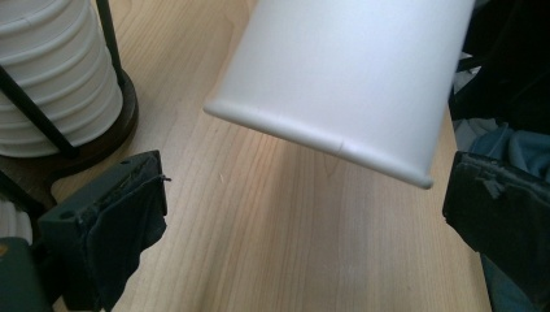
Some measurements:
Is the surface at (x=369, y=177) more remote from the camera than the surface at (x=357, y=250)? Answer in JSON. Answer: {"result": true}
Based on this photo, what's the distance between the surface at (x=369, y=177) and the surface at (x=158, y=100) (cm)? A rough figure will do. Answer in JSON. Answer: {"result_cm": 18}
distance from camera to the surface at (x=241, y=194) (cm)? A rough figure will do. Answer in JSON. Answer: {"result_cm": 20}
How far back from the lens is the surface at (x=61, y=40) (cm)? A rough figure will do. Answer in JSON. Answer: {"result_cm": 13}
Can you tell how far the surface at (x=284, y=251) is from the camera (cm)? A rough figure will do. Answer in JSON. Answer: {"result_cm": 19}
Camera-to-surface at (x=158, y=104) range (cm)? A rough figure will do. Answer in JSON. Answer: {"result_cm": 22}
